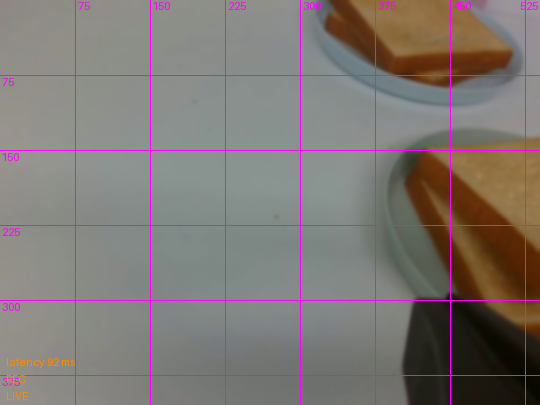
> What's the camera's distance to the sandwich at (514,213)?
10.2 inches
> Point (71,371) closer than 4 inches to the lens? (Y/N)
N
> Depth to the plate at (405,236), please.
11.5 inches
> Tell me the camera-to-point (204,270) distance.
9.9 inches
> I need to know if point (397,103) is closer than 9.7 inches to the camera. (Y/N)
N
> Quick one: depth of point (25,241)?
9.7 inches
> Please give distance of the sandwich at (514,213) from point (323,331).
4.4 inches
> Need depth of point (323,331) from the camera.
9.5 inches
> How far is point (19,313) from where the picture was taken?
8.6 inches
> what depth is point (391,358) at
9.4 inches
